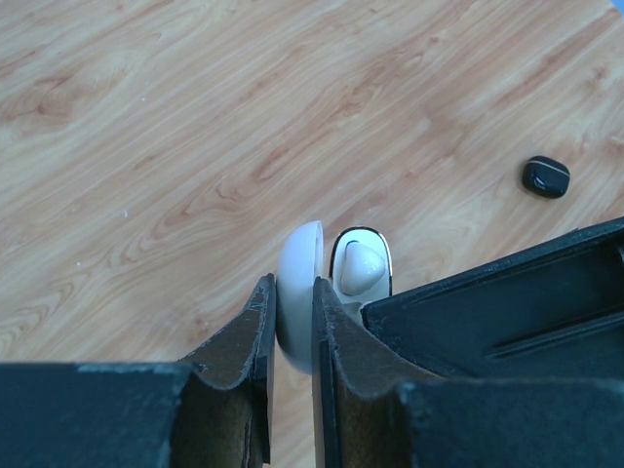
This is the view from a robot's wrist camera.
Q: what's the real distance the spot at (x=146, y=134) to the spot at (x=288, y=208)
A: ~166 millimetres.
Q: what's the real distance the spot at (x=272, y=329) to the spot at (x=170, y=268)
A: ~336 millimetres.
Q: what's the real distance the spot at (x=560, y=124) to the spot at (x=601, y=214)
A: ~121 millimetres.
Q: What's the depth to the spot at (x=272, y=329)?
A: ~102 millimetres.
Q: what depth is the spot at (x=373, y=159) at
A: ~475 millimetres.
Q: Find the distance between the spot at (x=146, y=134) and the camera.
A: ~434 millimetres.
